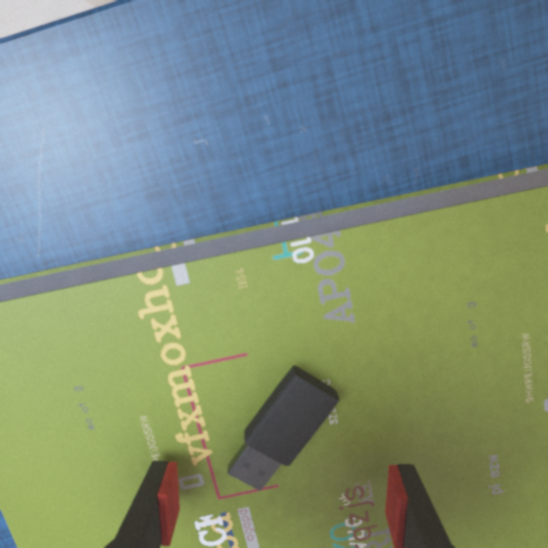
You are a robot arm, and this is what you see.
depth at the book @ (233, 328) (millimeters) = 144
depth at the USB stick @ (282, 427) (millimeters) = 145
depth at the spot at (363, 370) (millimeters) = 150
depth at the spot at (92, 163) (millimeters) = 159
depth at the spot at (244, 223) (millimeters) = 167
depth at the spot at (391, 212) (millimeters) = 152
depth of the spot at (277, 284) (millimeters) = 141
the spot at (279, 267) distance to camera (millimeters) = 140
